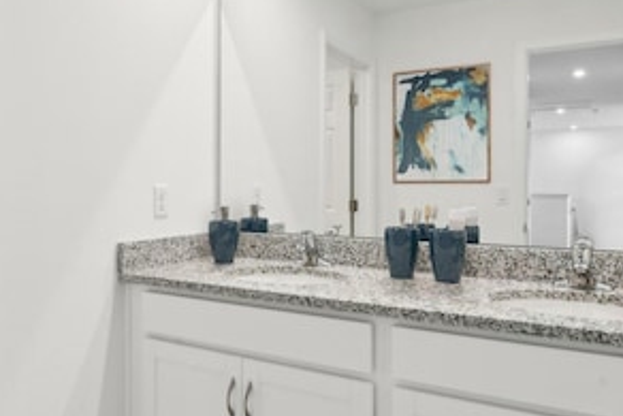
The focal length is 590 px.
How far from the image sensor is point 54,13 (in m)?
1.68

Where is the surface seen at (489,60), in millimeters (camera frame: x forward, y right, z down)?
(2080, 572, -494)

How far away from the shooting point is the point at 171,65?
2194 millimetres

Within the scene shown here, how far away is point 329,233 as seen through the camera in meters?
2.30

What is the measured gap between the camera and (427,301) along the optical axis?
159 cm

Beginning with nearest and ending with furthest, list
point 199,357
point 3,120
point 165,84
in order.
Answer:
point 3,120 < point 199,357 < point 165,84

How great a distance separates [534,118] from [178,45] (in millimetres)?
1276

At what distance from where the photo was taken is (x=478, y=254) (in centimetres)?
204

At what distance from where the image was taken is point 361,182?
226cm

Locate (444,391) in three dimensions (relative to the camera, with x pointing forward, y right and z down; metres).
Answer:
(1.52, 0.31, 0.44)

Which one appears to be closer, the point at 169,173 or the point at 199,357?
the point at 199,357

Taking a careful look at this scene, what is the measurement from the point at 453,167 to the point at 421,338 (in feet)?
2.55

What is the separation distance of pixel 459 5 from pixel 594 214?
0.80 m

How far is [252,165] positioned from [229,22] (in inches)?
23.6

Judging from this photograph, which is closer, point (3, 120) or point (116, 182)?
point (3, 120)

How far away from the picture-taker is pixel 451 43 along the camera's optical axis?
6.97 feet

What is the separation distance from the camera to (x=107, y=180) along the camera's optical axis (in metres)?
1.91

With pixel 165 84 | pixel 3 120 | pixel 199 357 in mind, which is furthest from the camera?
pixel 165 84

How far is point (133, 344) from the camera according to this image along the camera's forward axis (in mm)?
1987

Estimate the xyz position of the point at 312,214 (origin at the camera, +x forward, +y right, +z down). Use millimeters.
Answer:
(2346, -12, 21)

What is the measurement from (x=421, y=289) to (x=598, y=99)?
82 cm

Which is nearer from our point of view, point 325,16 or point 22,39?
point 22,39

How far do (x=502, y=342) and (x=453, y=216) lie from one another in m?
0.66
